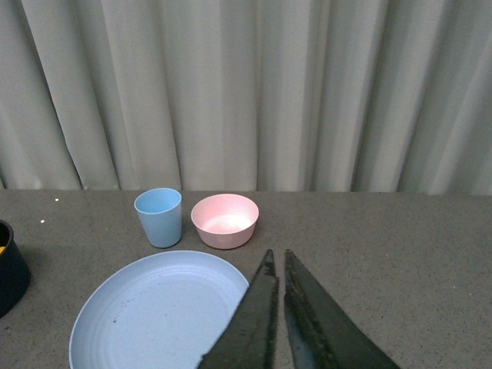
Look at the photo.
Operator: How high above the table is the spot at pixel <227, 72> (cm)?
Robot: 26.2 cm
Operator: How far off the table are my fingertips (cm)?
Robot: 29.1 cm
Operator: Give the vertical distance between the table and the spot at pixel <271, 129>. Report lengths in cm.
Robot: 13.9 cm
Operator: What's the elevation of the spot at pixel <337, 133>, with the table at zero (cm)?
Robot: 13.3 cm
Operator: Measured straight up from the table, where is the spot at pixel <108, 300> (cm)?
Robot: 1.6 cm
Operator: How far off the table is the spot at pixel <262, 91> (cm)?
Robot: 21.8 cm
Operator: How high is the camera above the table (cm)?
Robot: 36.1 cm
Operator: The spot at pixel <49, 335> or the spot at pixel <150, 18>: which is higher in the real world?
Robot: the spot at pixel <150, 18>
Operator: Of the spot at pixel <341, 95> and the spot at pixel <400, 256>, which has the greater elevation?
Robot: the spot at pixel <341, 95>
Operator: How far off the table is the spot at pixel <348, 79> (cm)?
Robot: 24.4 cm
